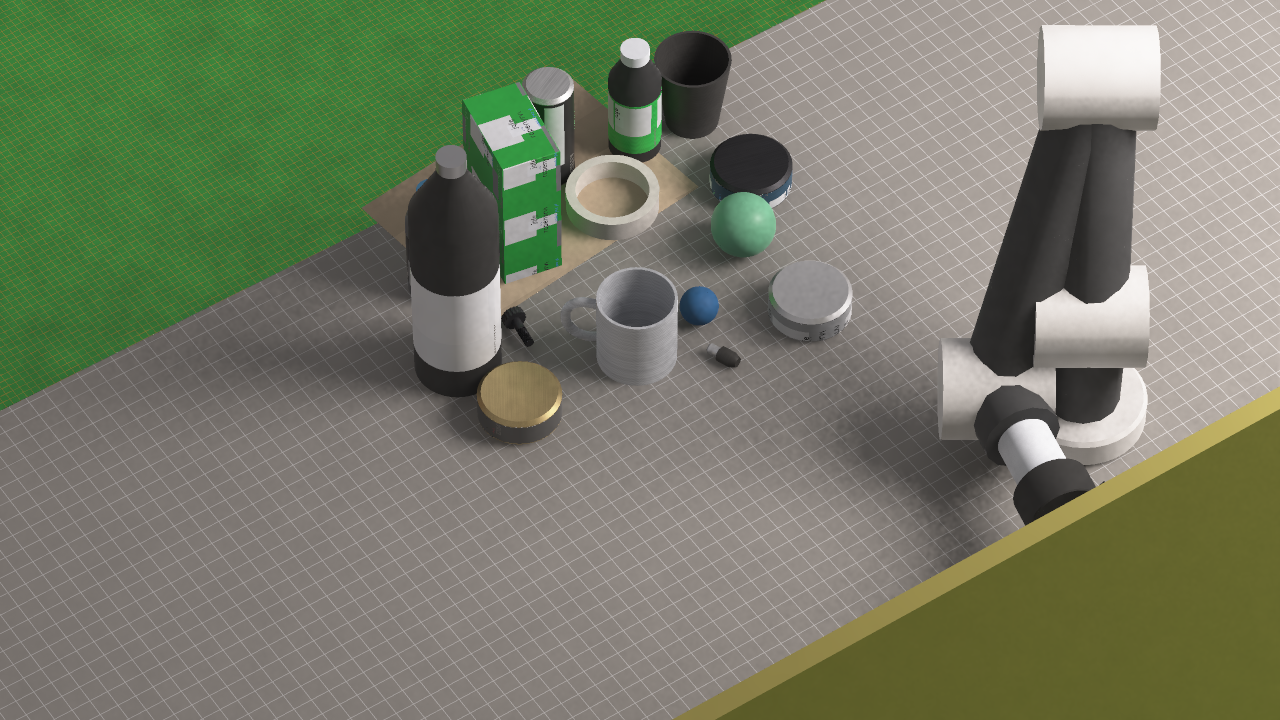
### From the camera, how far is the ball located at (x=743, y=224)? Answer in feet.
18.2

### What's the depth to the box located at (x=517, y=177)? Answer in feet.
17.9

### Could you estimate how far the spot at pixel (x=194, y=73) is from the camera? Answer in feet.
22.2

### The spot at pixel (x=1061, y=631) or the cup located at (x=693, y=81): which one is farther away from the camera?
cup located at (x=693, y=81)

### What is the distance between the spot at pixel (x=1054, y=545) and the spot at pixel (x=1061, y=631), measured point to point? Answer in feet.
0.4

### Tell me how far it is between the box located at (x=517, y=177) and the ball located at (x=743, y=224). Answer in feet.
0.8

